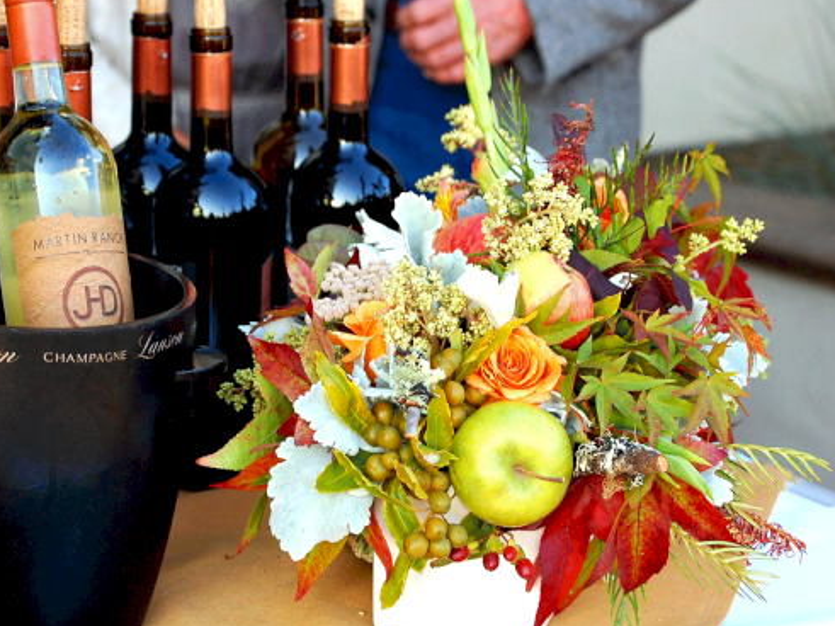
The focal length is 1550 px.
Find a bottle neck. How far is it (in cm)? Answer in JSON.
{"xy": [34, 43], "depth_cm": 81.8}
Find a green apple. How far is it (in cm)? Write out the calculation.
Position in the image: (511, 463)
Edges: (505, 526), (517, 404)
Apparent span = sqrt((517 - 505)^2 + (526 - 404)^2) = 123 px
Real span: about 6.2 cm
Depth = focal length * real span / apparent span = 1550 * 6.2 / 123 = 78.1 cm
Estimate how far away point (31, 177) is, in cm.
82.5
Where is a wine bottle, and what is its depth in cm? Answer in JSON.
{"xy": [295, 119], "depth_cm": 118.8}
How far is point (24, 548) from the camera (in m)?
0.789
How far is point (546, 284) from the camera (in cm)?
81.4
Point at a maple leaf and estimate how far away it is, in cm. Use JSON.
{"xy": [572, 541], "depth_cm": 80.4}
